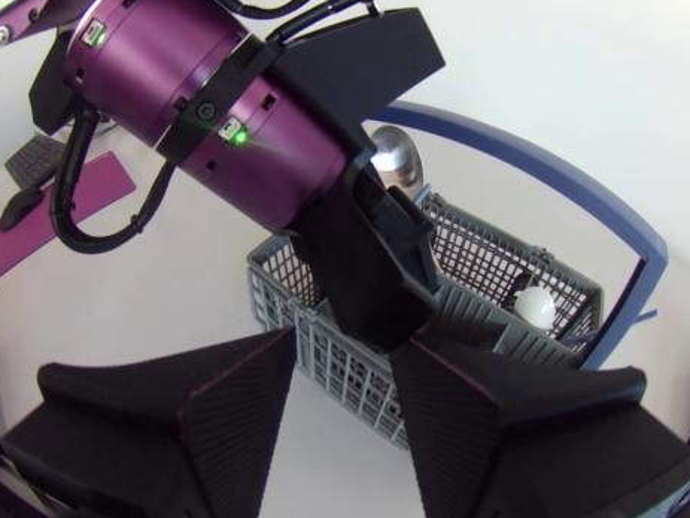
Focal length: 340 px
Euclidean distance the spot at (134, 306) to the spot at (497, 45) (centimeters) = 70.3
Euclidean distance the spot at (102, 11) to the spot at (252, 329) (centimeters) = 29.1
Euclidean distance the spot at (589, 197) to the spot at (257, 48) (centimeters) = 13.8
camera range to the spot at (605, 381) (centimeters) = 5.2
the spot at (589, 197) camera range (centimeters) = 11.4
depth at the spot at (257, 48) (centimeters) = 8.7
